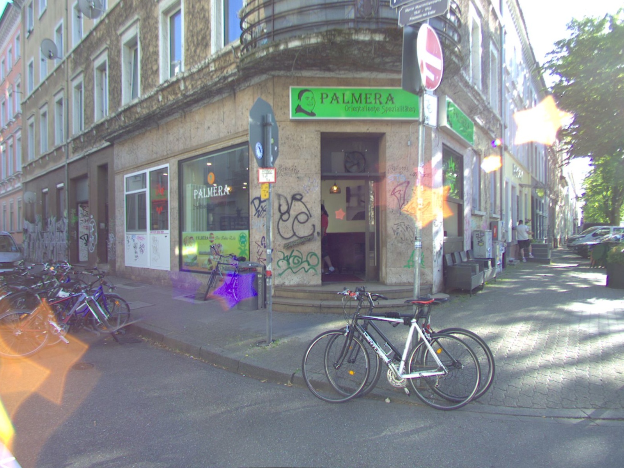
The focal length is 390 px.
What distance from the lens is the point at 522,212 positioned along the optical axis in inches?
799

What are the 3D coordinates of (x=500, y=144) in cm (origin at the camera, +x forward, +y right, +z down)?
(1428, 664, -307)

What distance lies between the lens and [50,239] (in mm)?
17572

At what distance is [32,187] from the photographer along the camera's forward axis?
19912mm

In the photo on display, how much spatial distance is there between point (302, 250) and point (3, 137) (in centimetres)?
2805

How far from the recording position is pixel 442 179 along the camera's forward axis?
323 inches

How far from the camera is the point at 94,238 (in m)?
13.7

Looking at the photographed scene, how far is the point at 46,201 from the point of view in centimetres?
1873

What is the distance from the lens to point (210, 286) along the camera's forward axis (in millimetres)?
8342

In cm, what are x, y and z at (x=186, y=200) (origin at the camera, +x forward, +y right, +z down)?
(980, -324, -83)

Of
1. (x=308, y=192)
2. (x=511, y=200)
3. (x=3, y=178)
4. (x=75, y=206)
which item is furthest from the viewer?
(x=3, y=178)

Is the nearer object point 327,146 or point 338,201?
point 327,146

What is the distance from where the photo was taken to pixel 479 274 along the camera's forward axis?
8321mm

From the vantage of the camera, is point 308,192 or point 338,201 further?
point 338,201

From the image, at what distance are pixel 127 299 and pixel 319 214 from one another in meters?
4.90

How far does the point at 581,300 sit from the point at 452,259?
2.47 m

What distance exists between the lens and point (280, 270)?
734 centimetres

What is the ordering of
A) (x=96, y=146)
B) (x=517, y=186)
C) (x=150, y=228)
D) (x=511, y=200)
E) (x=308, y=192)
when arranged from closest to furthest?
(x=308, y=192) < (x=150, y=228) < (x=96, y=146) < (x=511, y=200) < (x=517, y=186)

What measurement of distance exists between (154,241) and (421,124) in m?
8.70

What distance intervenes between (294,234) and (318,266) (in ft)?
2.45

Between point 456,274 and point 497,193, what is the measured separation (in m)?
7.33

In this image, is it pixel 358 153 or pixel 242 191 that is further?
pixel 242 191

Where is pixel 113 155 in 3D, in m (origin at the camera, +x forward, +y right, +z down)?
(12.31, -6.51, -2.52)
